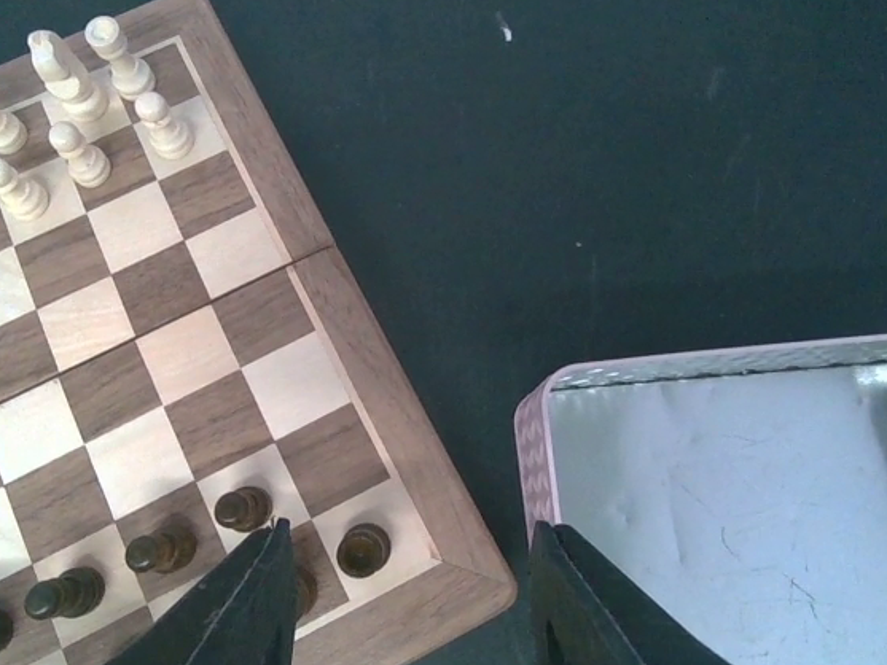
**In terms of depth, which comes first from the camera: the board or the dark-brown pawn @ [72, 595]?**
the dark-brown pawn

**The length of the dark-brown pawn @ [72, 595] is what?**
roughly 1.1 inches

**Depth reading at the small cream chessmen @ [5, 134]?**
roughly 9.7 inches

